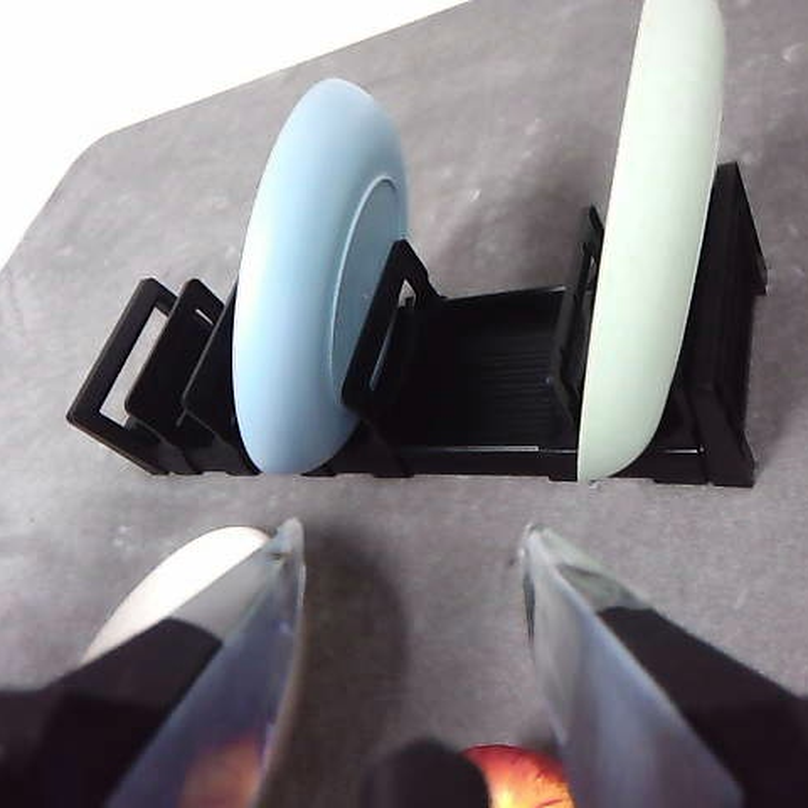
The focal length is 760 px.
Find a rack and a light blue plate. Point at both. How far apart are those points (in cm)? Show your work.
Rack: at (485, 362), depth ≈ 44.5 cm
Light blue plate: at (318, 276), depth ≈ 31.6 cm
Gap across the image ≈ 8.7 cm
Depth gap = 44.5 − 31.6 = 12.9 cm
Distance = √(gap across the image² + depth gap²) = √(8.7² + 12.9²) = 15.6 cm
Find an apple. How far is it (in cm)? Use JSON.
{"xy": [510, 773], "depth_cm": 25.6}
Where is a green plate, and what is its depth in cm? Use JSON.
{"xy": [647, 219], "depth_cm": 21.8}
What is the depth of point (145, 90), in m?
0.922
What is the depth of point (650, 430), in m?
0.276
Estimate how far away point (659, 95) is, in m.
0.215
